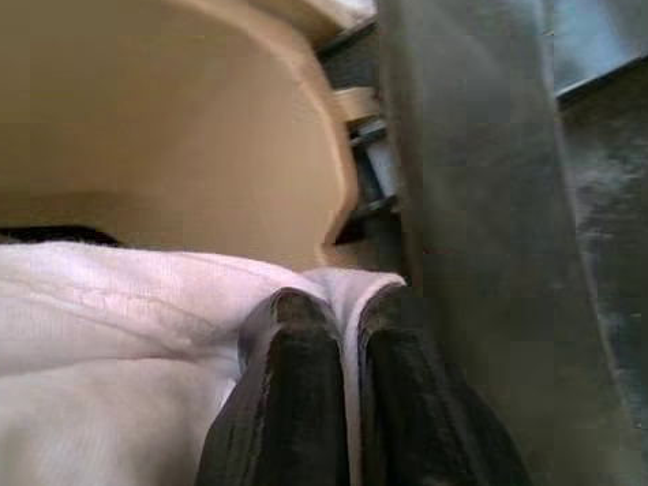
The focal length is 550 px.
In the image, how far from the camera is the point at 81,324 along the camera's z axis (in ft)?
0.254

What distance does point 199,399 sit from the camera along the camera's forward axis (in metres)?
0.086

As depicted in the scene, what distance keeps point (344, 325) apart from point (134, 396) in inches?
1.27

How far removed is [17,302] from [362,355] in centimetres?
4.8

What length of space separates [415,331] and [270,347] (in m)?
0.020

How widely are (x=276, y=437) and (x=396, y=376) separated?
1.7 cm

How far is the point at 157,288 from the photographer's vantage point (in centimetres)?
8.8

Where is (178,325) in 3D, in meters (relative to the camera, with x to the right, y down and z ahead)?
(-0.024, 0.013, 0.088)

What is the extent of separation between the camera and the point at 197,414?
0.083m

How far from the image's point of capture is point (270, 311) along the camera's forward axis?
0.263 feet

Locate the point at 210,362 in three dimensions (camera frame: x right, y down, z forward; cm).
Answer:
(-2.0, 2.1, 9.5)

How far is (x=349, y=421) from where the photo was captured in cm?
7.4

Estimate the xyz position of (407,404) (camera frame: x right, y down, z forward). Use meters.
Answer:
(0.010, 0.019, 0.065)

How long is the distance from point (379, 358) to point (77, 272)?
0.049 metres

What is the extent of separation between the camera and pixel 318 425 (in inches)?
2.45

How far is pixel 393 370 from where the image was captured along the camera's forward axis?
0.226ft

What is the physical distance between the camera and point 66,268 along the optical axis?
0.084 m
